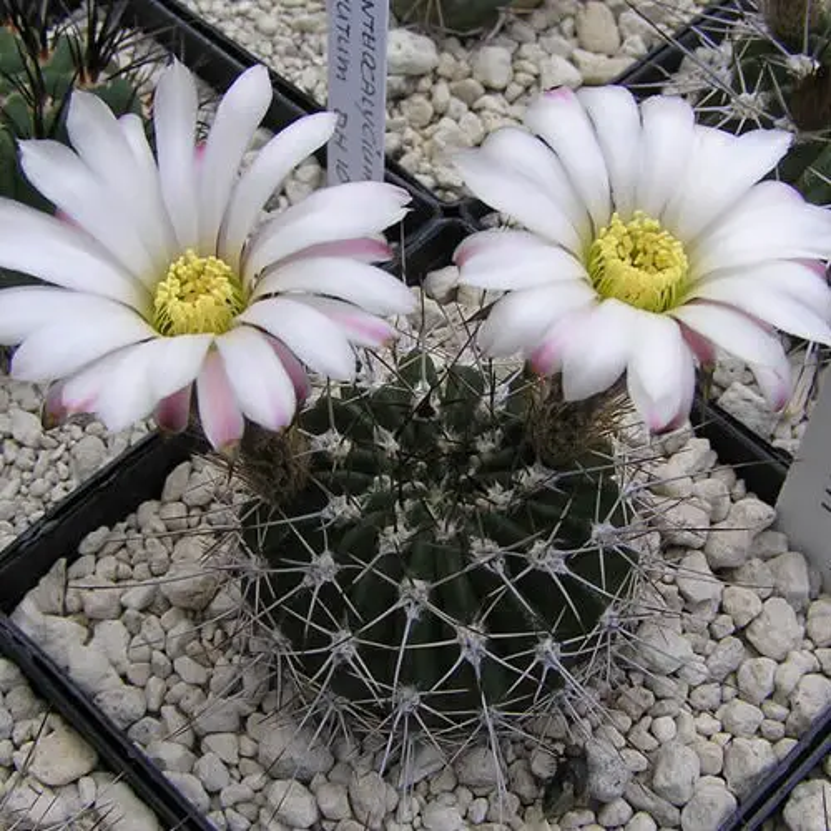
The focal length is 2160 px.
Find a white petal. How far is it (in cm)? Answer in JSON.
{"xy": [230, 150], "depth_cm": 32.4}
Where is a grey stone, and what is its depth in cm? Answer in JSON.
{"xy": [293, 752], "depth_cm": 39.6}
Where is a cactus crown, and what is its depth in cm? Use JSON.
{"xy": [439, 544], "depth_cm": 34.8}
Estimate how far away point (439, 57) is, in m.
0.536
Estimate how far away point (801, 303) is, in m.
0.305
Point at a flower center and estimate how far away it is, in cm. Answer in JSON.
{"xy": [639, 263], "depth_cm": 31.8}
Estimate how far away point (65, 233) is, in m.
0.319
